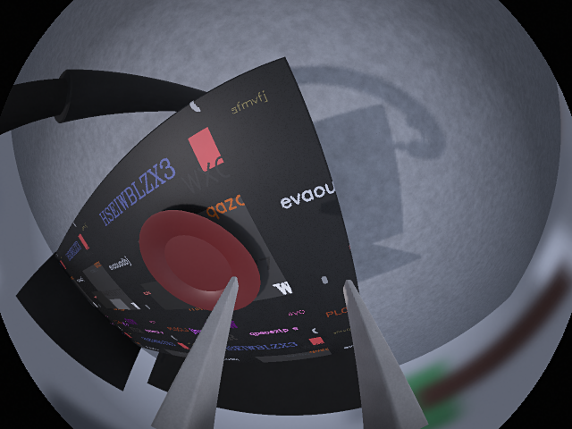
Operator: Report the depth value at the spot at (399, 236).
Robot: 102.0 centimetres
Operator: how far behind the plate at (197, 259), depth-wise, is the spot at (357, 28)?
Robot: 29.1 centimetres
Operator: i need the depth for the spot at (117, 334)
Robot: 46.0 centimetres
